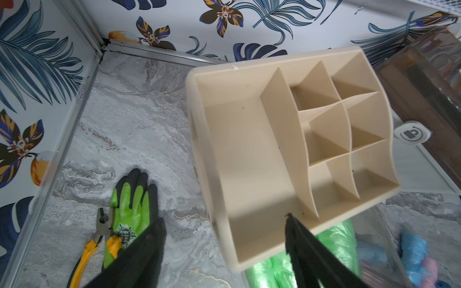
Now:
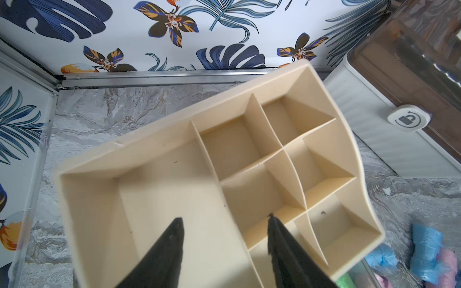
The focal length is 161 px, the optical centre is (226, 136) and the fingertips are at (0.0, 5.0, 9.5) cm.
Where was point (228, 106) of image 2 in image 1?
[300, 66]
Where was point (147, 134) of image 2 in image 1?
[251, 67]
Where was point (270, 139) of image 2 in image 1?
[328, 97]
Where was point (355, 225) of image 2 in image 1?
[376, 185]
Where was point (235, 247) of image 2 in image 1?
[284, 179]
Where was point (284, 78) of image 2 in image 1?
[341, 57]
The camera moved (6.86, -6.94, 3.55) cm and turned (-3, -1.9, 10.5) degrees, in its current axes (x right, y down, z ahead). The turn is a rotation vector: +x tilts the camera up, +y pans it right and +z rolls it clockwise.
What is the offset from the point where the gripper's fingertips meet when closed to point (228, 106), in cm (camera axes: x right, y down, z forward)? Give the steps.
Same point in image 1: (300, 66)
Lens distortion: small
Corrected for the turn = (300, 66) rotated by (3, 1.9, -10.5) degrees = (293, 41)
Parallax in x = 293 - 228 = 65 px
Pixels from centre = 293 - 226 = 67 px
Depth = (focal length · move right - pixels from centre · move ahead) / parallax = (161 · 6.86 - 67 · 3.55) / 65 = (1104.46 - 237.85) / 65 = 866.61 / 65 = 13.3 cm
Right of the camera ≈ 0.1 cm
Down from the camera ≈ -2.3 cm
From the fingertips = (right, down, depth) - fingertips = (0.1, -2.3, 13.3) - (0.0, 5.0, 9.5) = (0.1, -7.3, 3.8) cm
Would the fingertips close on that exact spot? no
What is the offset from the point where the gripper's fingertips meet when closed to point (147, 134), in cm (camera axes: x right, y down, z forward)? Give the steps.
Same point in image 1: (251, 67)
Lens distortion: small
Corrected for the turn = (251, 67) rotated by (3, 1.9, -10.5) degrees = (243, 52)
Parallax in x = 243 - 147 = 96 px
Pixels from centre = 243 - 226 = 17 px
Depth = (focal length · move right - pixels from centre · move ahead) / parallax = (161 · 6.86 - 17 · 3.55) / 96 = (1104.46 - 60.35) / 96 = 1044.11 / 96 = 10.9 cm
Right of the camera = (x - centre x) · depth / focal length = (147 - 226) · 10.9 / 161 = -5.3 cm
Down from the camera = (y - centre y) · depth / focal length = (134 - 136) · 10.9 / 161 = -0.1 cm
From the fingertips = (right, down, depth) - fingertips = (-5.3, -0.1, 10.9) - (0.0, 5.0, 9.5) = (-5.3, -5.1, 1.4) cm
Would the fingertips close on that exact spot? no
